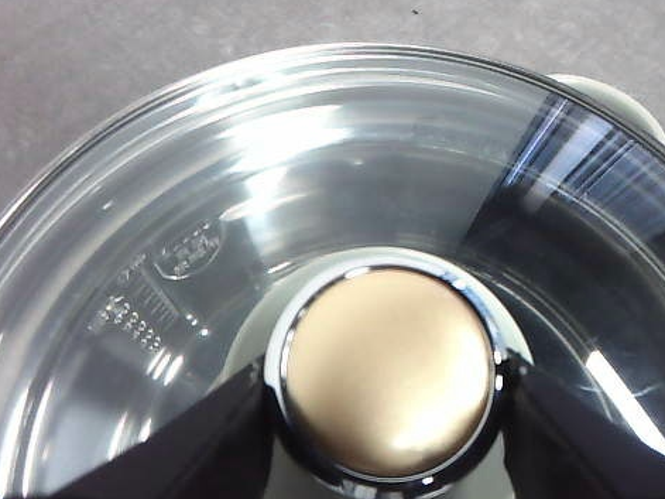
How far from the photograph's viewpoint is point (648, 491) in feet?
0.251

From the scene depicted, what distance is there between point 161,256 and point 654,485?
0.136 m

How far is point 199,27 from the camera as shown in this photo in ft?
1.373

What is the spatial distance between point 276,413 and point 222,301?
7.8 cm

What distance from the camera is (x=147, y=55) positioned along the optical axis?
16.14 inches

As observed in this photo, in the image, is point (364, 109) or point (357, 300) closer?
point (357, 300)

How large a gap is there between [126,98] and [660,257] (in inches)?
12.82

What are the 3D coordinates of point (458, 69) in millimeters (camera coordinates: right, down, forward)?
(35, -50, 177)

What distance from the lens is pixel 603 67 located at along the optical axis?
393 millimetres

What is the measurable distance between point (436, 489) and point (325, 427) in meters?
0.022

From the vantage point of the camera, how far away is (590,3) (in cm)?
41.6

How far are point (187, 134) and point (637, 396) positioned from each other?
0.460ft

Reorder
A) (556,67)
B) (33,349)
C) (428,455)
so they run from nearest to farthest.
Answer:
(428,455), (33,349), (556,67)

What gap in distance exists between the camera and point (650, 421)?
164 mm

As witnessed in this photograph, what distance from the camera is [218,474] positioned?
0.103 metres

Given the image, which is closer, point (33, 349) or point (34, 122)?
point (33, 349)

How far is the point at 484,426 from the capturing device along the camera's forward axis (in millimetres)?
110

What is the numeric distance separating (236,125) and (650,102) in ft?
0.995

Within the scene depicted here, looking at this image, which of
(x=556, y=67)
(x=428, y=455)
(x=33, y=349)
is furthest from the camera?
(x=556, y=67)

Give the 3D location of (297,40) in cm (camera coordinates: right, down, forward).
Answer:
(-2.2, -13.3, 40.9)

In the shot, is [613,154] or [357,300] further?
[613,154]

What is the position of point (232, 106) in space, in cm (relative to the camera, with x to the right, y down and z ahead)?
(-2.7, -3.9, 17.9)

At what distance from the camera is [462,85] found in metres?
0.177
